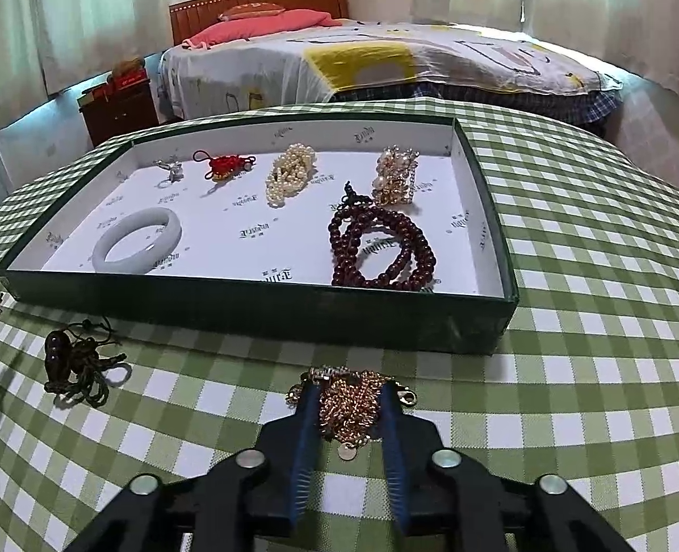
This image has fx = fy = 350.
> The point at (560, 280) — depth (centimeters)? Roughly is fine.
17cm
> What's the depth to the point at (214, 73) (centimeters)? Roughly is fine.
88cm
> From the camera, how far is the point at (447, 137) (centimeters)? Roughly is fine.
27cm
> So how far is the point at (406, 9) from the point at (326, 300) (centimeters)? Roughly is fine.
250cm
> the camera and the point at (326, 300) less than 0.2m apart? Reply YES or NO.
YES
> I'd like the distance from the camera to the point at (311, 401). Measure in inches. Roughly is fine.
4in
